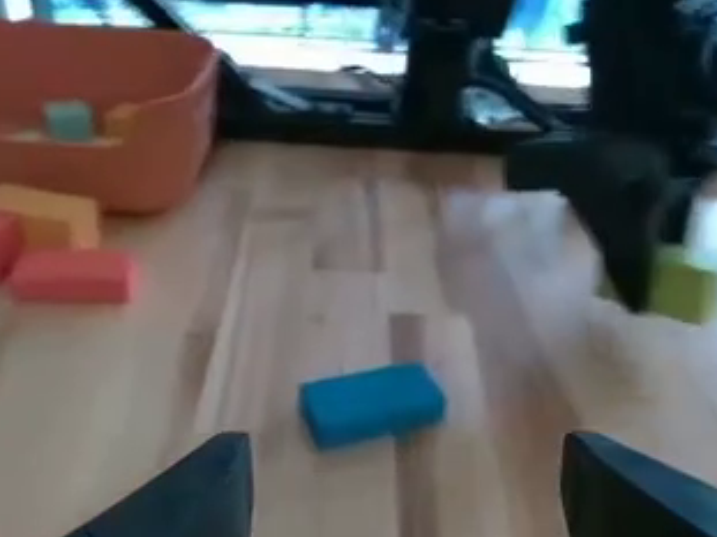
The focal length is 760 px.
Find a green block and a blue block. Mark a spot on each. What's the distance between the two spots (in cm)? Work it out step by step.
Green block: at (688, 284), depth ≈ 37.6 cm
Blue block: at (381, 402), depth ≈ 32.7 cm
Difference in the image plane ≈ 16.5 cm
Depth difference = 37.6 − 32.7 = 4.9 cm
Distance = √(difference in the image plane² + depth difference²) = √(16.5² + 4.9²) = 17.2 cm
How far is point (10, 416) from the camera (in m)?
0.326
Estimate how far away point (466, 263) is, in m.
0.454
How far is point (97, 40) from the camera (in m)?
0.516
